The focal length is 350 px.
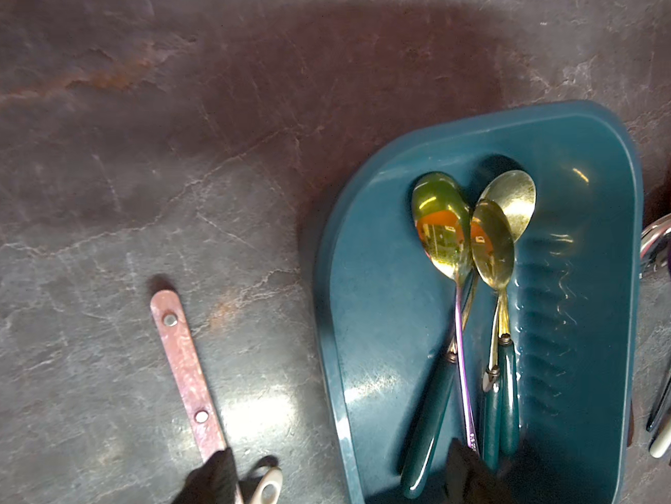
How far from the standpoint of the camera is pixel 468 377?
8.85 inches

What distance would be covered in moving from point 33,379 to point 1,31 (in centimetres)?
12.2

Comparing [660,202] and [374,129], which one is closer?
[374,129]

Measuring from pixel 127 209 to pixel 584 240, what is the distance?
0.23 meters

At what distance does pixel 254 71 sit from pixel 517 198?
0.15 m

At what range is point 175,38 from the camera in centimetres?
14.4

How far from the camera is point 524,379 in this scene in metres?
0.24

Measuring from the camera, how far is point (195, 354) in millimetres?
156

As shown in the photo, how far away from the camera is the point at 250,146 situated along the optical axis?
160 mm

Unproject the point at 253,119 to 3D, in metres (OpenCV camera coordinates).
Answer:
(-0.036, -0.055, 0.158)

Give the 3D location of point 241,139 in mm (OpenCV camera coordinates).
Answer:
(-42, -46, 158)

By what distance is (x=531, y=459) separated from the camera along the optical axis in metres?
0.24

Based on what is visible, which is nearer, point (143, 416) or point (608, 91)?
point (143, 416)

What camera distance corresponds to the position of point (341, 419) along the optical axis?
121 mm

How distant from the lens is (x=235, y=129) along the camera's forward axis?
156mm

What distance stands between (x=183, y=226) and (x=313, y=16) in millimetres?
106

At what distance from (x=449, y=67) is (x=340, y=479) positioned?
229 mm

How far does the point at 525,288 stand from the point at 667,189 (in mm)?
162

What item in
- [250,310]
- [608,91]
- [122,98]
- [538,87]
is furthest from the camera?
[608,91]

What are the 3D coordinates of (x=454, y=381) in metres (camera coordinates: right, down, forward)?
(0.078, 0.079, 0.221)

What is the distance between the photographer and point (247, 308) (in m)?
0.17

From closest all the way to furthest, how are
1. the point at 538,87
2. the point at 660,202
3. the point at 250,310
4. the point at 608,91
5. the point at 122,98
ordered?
1. the point at 122,98
2. the point at 250,310
3. the point at 538,87
4. the point at 608,91
5. the point at 660,202
